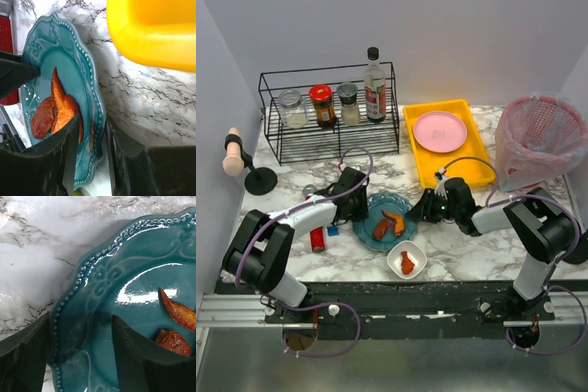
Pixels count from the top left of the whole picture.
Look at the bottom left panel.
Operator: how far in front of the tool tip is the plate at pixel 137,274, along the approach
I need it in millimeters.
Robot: 24 millimeters
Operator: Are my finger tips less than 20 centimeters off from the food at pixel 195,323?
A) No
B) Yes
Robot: B
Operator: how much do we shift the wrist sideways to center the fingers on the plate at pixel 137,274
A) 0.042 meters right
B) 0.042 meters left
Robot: A
